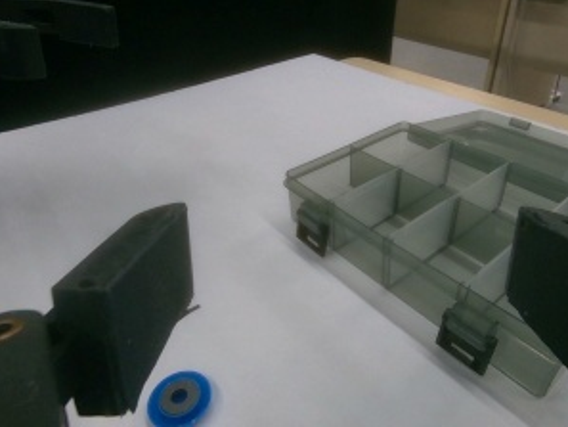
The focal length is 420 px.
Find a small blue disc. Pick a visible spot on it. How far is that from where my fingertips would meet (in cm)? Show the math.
Where the fingertips would meet: at (343, 221), depth ≈ 11.2 cm
Small blue disc: at (180, 395), depth ≈ 19.7 cm
Forward = object depth - fingertip depth = 19.7 - 11.2 = 8.5 cm
Right of the fingertips ≈ -7.1 cm
Down from the fingertips ≈ 8.8 cm
Total distance = √(forward² + right² + down²) = √(8.5² + (-7.1)² + 8.8²) = 14.1 cm
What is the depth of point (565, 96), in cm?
171.8
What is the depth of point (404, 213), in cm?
30.5
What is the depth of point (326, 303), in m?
0.25
